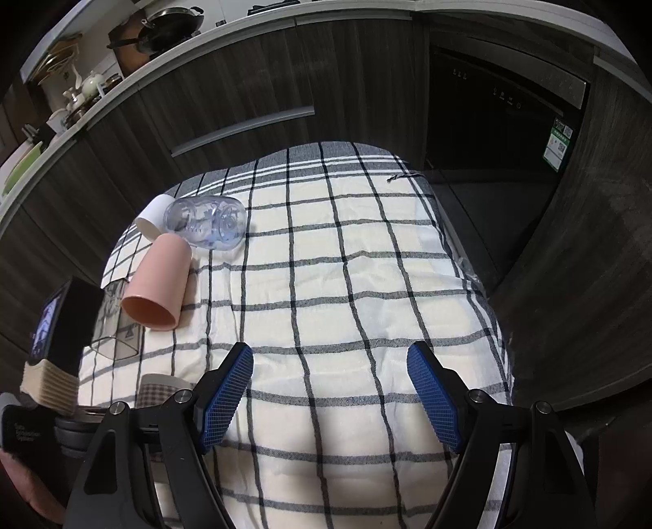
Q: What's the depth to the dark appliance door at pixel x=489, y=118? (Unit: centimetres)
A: About 39.3cm.
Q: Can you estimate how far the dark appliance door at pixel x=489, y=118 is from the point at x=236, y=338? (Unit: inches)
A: approx 25.3in
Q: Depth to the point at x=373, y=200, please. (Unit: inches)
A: Roughly 12.6in.
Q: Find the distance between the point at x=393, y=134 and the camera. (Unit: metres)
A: Close to 0.811m.
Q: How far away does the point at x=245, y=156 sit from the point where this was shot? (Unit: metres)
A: Looks like 0.852m.
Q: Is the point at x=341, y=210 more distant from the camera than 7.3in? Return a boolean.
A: True
